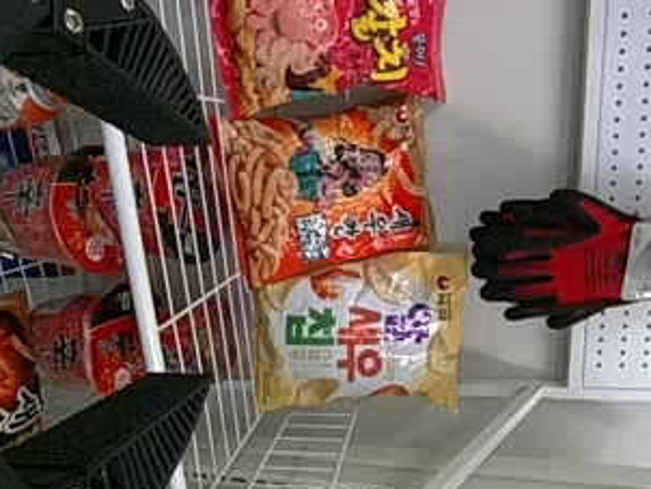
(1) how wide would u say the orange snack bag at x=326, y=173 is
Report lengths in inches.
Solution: ~7.8 inches
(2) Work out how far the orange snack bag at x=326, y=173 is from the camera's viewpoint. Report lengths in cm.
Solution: ~46.0 centimeters
